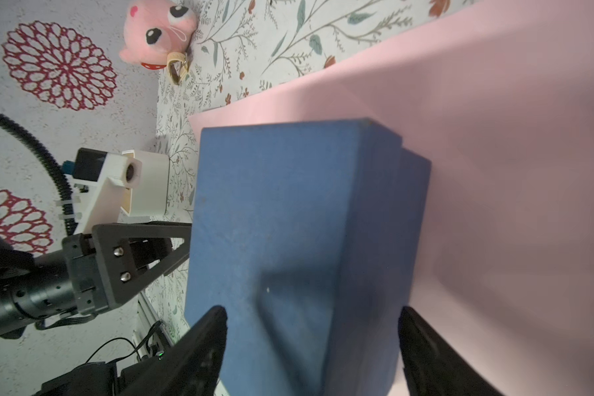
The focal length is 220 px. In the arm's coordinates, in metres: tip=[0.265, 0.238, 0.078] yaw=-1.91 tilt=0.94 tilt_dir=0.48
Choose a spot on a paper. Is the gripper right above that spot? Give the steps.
Paper: pixel (512, 137)
Spot straight below the gripper: (310, 319)
Gap right in the image: about 0.066 m
Gap up in the image: about 0.073 m
Image right, in the arm's axes = (cos(yaw), sin(yaw)) = (cos(-1.91), sin(-1.91)) = (-0.333, -0.943)
Image up, in the arm's axes = (-sin(yaw), cos(yaw)) = (0.943, -0.333)
Move = gap right * image right + gap up * image up = 0.066 * (-0.333, -0.943) + 0.073 * (0.943, -0.333) = (0.047, -0.087) m
Target = tip + move = (0.265, 0.238) + (0.047, -0.087) = (0.312, 0.151) m
Distance to move = sqrt(0.047^2 + (-0.087)^2) = 0.099 m
Lined up (within 0.02 m)? 0.099 >= 0.02, so no
